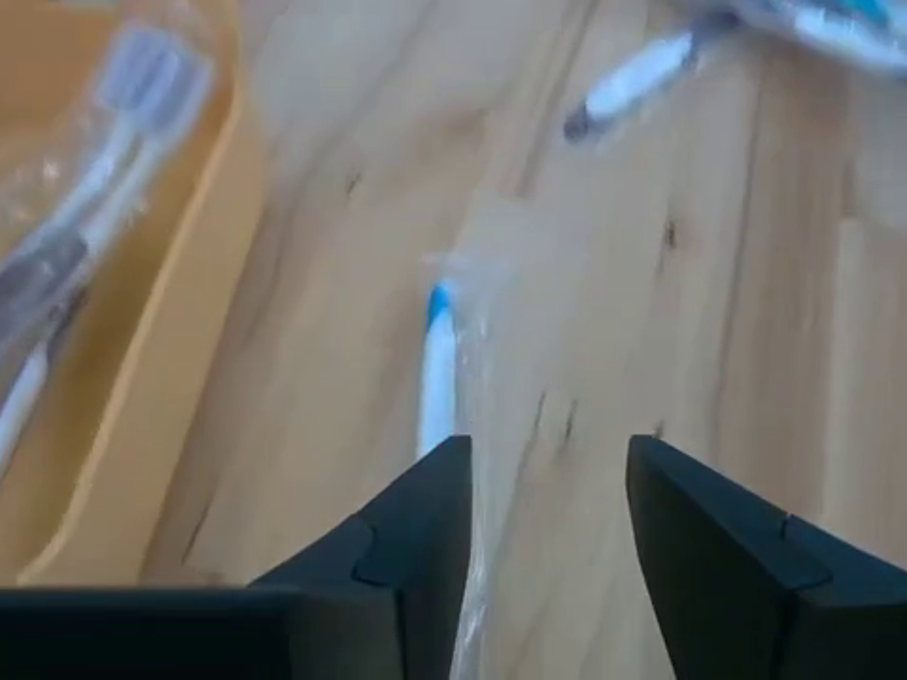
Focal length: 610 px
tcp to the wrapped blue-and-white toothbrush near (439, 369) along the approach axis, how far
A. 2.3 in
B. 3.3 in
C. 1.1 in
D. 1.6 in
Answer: B.
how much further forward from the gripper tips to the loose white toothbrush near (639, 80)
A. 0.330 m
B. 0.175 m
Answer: B.
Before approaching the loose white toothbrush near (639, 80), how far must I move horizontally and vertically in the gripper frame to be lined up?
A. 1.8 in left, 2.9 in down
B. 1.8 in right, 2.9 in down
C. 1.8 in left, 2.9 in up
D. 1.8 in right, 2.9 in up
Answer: D.
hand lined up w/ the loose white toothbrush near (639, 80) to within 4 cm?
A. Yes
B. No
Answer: B.
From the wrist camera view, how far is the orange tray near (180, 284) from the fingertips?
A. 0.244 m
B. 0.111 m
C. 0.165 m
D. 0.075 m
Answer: B.
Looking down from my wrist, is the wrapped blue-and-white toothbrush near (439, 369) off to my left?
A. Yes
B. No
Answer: A.
